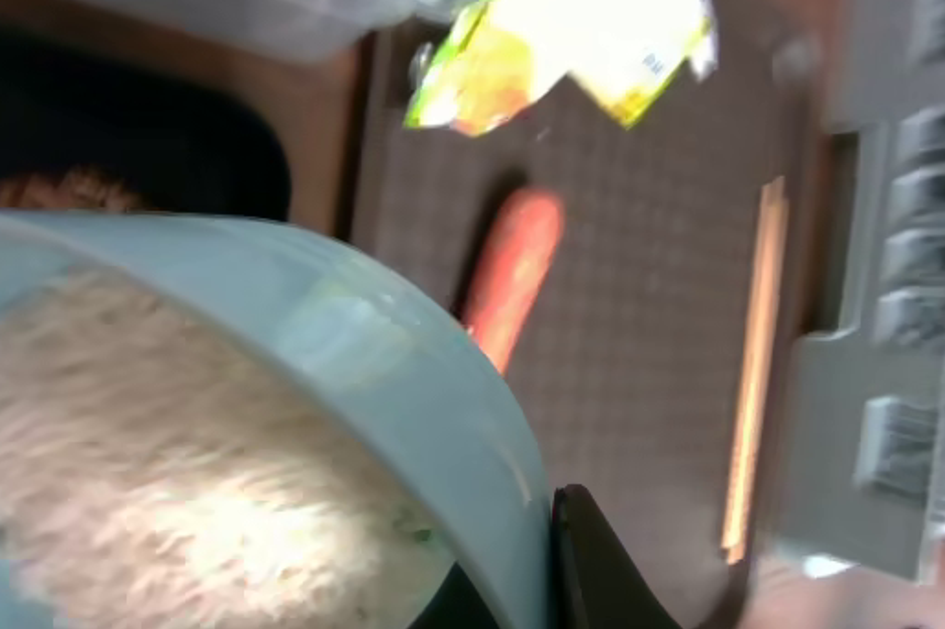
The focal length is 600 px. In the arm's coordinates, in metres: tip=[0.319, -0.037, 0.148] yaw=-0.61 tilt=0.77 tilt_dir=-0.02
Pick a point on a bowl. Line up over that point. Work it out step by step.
Bowl: pixel (410, 376)
Going straight down, the gripper lands at: (273, 374)
Error right in the image: about -0.023 m, ignoring height (the point only appears right of the landing spot because of the viewpoint)
Error up in the image: about 0.026 m
Image right, in the arm's axes = (cos(yaw), sin(yaw)) = (cos(-0.61), sin(-0.61)) = (0.820, -0.573)
Image up, in the arm's axes = (-sin(yaw), cos(yaw)) = (0.573, 0.820)
Move = error right * image right + error up * image up = -0.023 * (0.820, -0.573) + 0.026 * (0.573, 0.820) = (-0.004, 0.034) m
Goal = tip + move = (0.319, -0.037) + (-0.004, 0.034) = (0.315, -0.003) m
Length of the move = sqrt((-0.004)^2 + 0.034^2) = 0.034 m
Lined up to begin with (within 0.02 m)? 0.034 >= 0.02, so no
